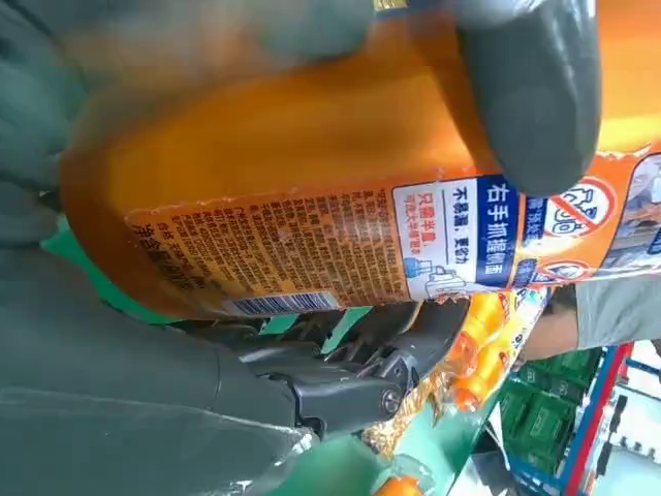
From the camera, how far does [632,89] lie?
85 millimetres

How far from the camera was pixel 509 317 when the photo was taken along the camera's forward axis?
0.527 metres

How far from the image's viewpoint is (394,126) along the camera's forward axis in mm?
91

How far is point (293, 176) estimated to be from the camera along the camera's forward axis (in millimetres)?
96

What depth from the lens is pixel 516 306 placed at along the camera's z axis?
549 millimetres

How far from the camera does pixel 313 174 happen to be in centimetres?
9.5

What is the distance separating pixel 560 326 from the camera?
2.429 feet
